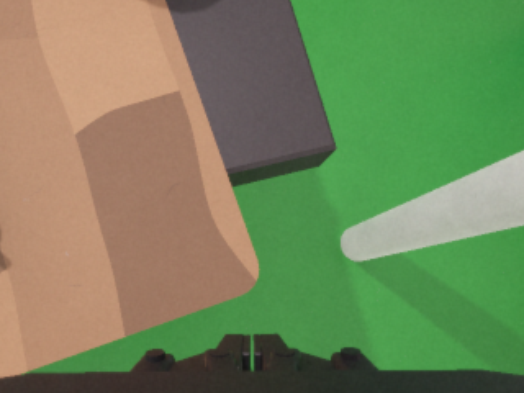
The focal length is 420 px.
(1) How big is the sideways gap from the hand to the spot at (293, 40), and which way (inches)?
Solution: right 0.8 inches
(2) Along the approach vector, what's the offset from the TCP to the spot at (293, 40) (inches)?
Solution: 3.4 inches
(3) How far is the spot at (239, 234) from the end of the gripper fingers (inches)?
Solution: 2.7 inches
